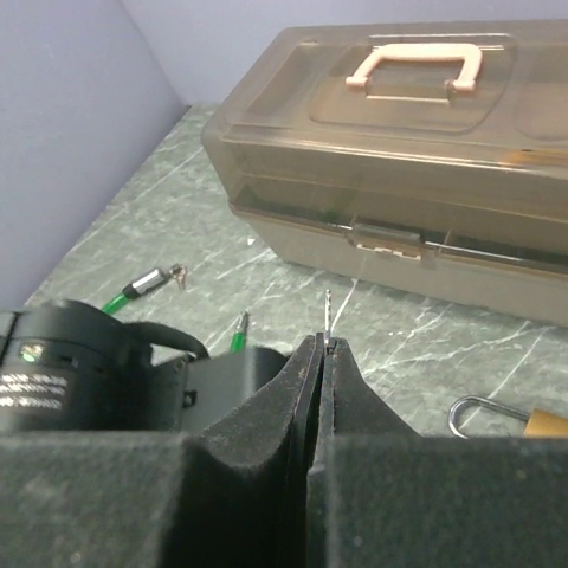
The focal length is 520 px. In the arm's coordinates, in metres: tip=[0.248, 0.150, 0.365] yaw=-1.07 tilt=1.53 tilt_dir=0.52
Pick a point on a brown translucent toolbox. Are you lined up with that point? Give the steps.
Brown translucent toolbox: pixel (441, 154)
Spot straight below the gripper: (474, 557)
Error right in the picture ≈ 0.036 m, after correcting for the viewing angle (in raw pixels, the point is left of the landing spot)
Error up in the picture ≈ 0.246 m
Picture right, in the arm's axes = (cos(yaw), sin(yaw)) = (cos(-1.07), sin(-1.07)) = (0.480, -0.877)
Picture up, in the arm's axes = (-sin(yaw), cos(yaw)) = (0.877, 0.480)
Move = error right · picture right + error up · picture up = 0.036 · (0.480, -0.877) + 0.246 · (0.877, 0.480) = (0.233, 0.087) m
Goal = tip + move = (0.248, 0.150) + (0.233, 0.087) = (0.481, 0.237) m
Length of the move = √(0.233² + 0.087²) = 0.249 m
Lined up (within 0.02 m)? 0.249 ≥ 0.02, so no
